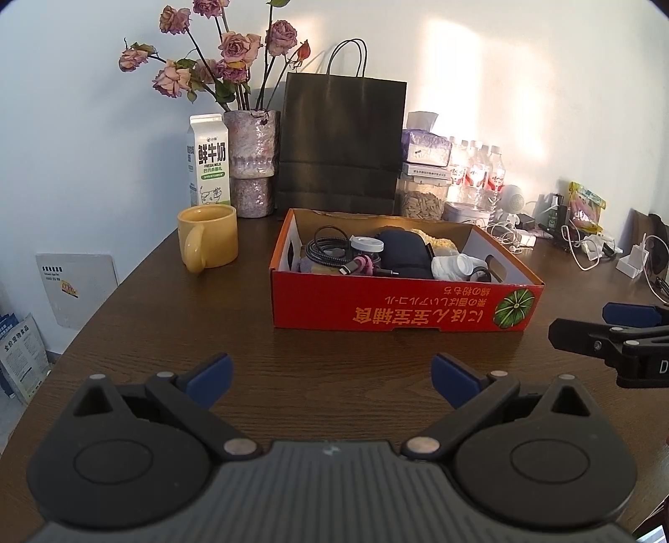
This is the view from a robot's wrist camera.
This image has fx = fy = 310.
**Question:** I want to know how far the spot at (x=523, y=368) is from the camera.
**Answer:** 11.6 inches.

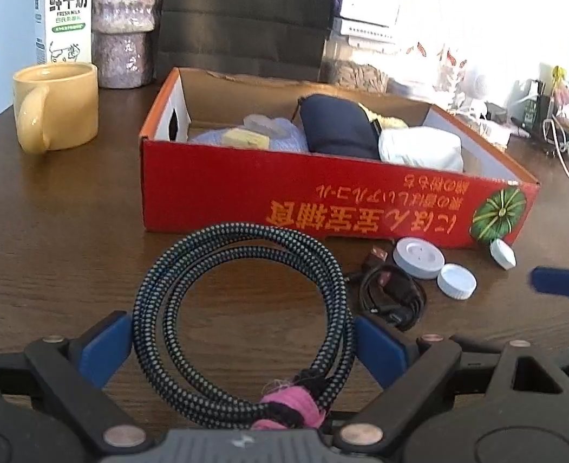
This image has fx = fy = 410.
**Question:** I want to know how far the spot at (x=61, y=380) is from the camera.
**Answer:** 2.8 inches.

